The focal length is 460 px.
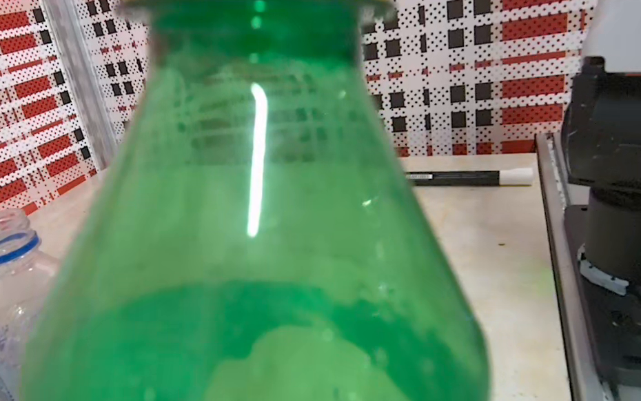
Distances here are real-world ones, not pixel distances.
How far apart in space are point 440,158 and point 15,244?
0.531 m

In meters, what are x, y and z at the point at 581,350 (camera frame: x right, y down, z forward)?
(0.166, 0.092, 0.332)

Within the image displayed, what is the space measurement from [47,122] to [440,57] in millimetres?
656

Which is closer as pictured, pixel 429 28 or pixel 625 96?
pixel 625 96

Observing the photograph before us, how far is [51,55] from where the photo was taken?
30.43 inches

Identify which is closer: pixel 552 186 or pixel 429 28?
pixel 552 186

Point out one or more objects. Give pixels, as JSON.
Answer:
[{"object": "clear bottle", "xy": [3, 307]}, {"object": "black marker", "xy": [464, 177]}, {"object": "translucent green bottle", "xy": [250, 292]}]

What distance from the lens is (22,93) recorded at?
0.722 meters

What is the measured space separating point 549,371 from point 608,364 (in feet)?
0.103

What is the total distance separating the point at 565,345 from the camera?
345 millimetres

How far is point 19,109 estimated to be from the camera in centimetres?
72.0

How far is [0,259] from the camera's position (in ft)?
0.698

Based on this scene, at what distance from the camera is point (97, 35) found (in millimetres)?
786

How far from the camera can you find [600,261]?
353mm

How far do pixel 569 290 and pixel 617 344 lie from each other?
69 millimetres

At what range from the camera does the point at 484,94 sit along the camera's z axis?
65.6 cm

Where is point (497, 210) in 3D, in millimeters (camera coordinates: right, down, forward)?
(172, 10, 501)
